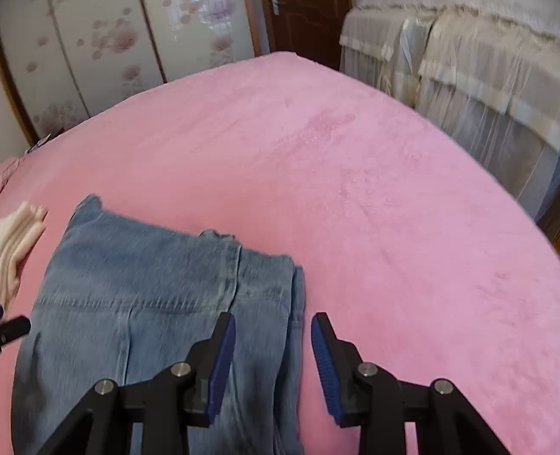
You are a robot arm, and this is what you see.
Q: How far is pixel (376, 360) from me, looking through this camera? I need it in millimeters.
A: 179 mm.
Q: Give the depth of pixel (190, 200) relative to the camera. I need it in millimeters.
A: 358 mm.
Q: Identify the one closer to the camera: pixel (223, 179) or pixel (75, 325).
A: Pixel (75, 325).
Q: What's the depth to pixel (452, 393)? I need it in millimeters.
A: 57 mm.
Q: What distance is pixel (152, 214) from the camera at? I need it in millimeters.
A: 349 mm.
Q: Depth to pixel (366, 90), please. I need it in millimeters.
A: 582 mm.
